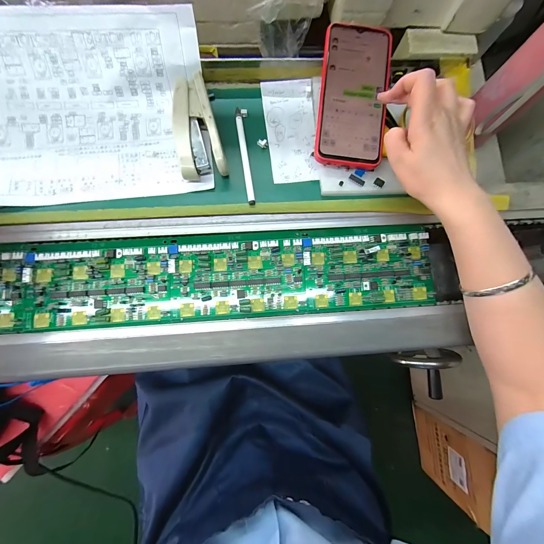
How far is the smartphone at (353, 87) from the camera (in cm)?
30.2
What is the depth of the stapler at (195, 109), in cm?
30.2
